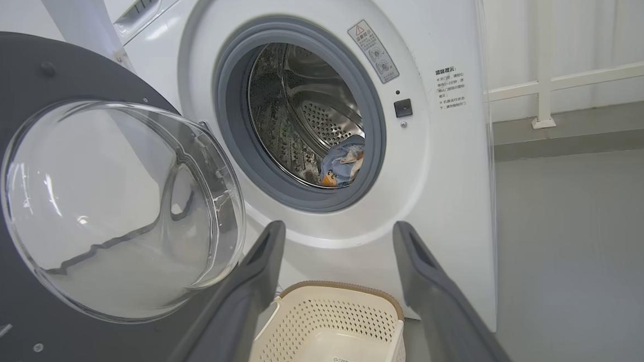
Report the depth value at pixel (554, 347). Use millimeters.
Looks like 420 millimeters.

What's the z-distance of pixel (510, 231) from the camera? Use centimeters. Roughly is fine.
It's 69 centimeters away.

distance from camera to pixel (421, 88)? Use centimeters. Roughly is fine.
Maybe 33 centimeters.

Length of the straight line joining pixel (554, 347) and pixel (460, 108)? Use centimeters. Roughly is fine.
Approximately 44 centimeters.

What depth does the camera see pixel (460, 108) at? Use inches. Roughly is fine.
Somewhere near 12 inches.

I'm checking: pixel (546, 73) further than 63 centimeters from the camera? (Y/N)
Y.

